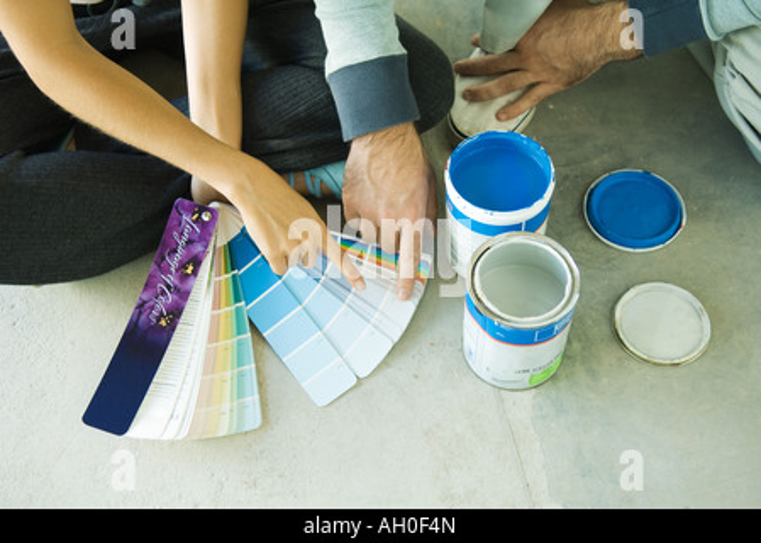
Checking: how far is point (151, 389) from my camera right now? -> roughly 101.4 cm
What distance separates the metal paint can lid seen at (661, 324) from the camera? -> roughly 104.7 cm
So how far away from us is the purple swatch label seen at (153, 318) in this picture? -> roughly 103.5 cm
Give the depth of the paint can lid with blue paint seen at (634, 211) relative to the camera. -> roughly 109.5 cm
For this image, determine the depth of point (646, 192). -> roughly 110.0 cm
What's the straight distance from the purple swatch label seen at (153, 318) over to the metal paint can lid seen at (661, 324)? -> roughly 48.3 cm
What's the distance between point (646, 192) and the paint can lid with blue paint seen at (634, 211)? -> roughly 2.4 cm
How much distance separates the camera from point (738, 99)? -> roughly 104.6 cm
